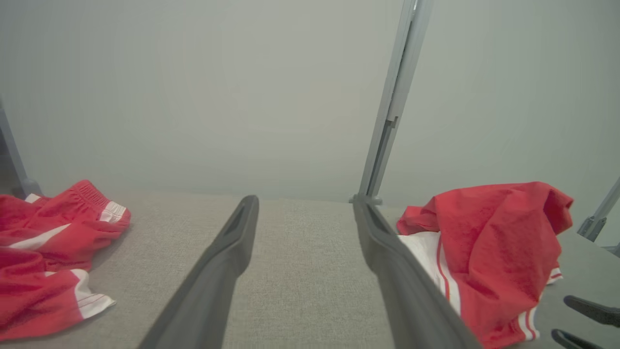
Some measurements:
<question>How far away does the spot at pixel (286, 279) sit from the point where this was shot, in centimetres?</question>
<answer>Around 25.5 cm.</answer>
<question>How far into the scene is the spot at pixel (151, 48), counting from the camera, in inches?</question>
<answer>Around 20.9 in.</answer>
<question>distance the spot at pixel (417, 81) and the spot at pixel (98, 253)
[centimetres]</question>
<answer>Around 73.7 cm.</answer>
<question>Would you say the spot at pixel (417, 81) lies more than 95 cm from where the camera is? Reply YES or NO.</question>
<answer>NO.</answer>
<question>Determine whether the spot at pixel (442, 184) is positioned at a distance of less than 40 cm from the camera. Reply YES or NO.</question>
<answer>NO.</answer>
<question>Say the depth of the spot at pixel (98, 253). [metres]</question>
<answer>Around 0.260 m.</answer>
